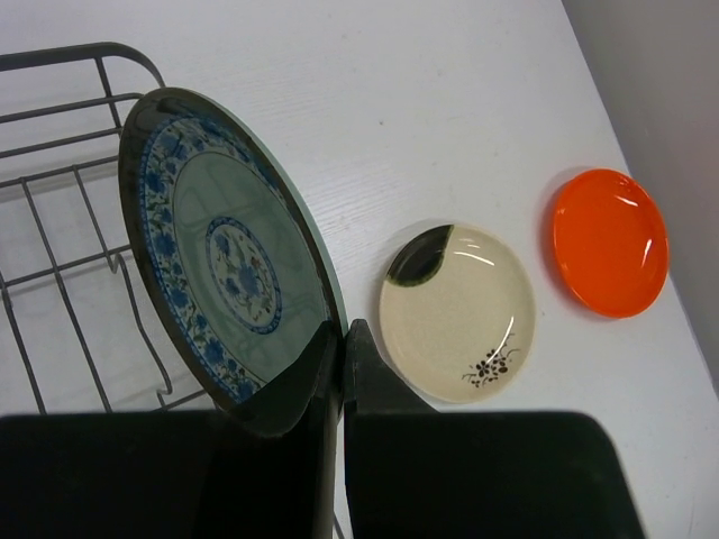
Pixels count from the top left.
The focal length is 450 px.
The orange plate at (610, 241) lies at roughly 451 mm from the camera.
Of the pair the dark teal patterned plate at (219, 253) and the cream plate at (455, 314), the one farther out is the cream plate.
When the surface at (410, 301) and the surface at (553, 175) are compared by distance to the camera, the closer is the surface at (410, 301).
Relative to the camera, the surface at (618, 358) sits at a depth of 447 mm.
